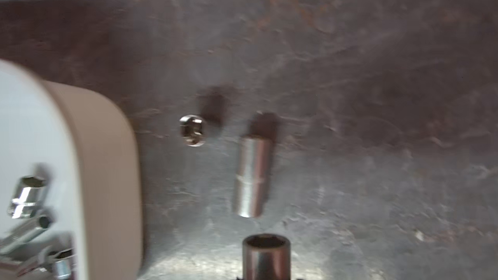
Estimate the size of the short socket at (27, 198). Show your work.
Physical size: about 3.1 cm
Endpoints: (21, 218), (35, 176)
Apparent size = sqrt((35 - 21)^2 + (218 - 176)^2) = 44 px
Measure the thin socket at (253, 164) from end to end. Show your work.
Physical size: about 4.7 cm
Endpoints: (246, 216), (257, 135)
Apparent size = sqrt((257 - 246)^2 + (216 - 135)^2) = 82 px
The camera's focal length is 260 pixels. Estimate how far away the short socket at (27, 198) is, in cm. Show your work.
Depth = focal length * physical size / apparent size = 260 * 3.1 / 44 = 18.3 cm
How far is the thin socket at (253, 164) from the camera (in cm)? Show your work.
Depth = focal length * physical size / apparent size = 260 * 4.7 / 82 = 14.9 cm
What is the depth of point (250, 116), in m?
0.171
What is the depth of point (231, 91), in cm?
17.2
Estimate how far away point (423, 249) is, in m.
0.163
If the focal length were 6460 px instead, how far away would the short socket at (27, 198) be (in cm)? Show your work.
Depth = focal length * physical size / apparent size = 6460 * 3.1 / 44 = 455.1 cm
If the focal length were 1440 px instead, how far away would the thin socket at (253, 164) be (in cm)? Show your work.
Depth = focal length * physical size / apparent size = 1440 * 4.7 / 82 = 82.5 cm
